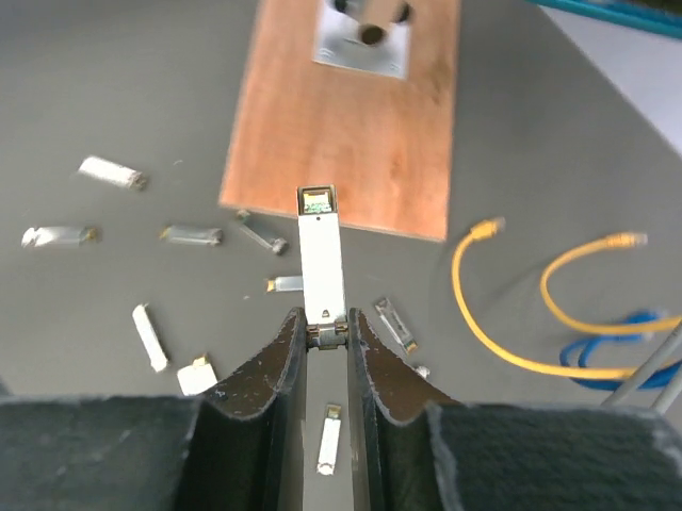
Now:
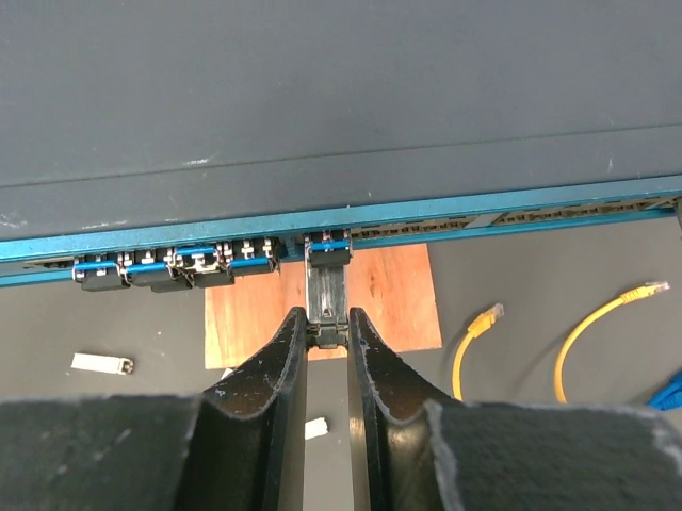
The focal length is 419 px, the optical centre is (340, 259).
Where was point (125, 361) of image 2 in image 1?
[137, 176]
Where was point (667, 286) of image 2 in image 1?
[646, 241]
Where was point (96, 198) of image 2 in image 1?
out of view
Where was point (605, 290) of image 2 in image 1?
[594, 231]
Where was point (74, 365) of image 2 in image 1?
[82, 168]
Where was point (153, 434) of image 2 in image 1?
on the gripper
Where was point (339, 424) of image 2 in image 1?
hidden
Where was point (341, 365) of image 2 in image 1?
[349, 233]
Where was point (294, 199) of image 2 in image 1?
out of view
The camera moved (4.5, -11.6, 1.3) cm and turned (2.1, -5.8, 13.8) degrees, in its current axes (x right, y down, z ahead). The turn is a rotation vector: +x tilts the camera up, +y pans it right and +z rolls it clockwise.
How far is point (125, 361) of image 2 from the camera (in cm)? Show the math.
In image 1: (137, 176)
Lens distortion: small
Without the rotation = (137, 176) rotated by (-2.1, 5.8, -13.8) degrees = (176, 238)
Disparity in y = 238 - 361 = -123 px
Pixels from centre = 238 - 259 = -21 px
Depth = (focal length * move down - pixels from centre * move ahead) / disparity = (419 * (-11.6) - (-21) * 1.3) / (-123) = (-4860.4 - (-27.3)) / (-123) = -4833.1 / (-123) = 39.3 cm
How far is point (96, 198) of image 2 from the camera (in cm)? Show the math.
In image 1: out of view, so can't triangulate
Estimated depth ~ 11.4 cm
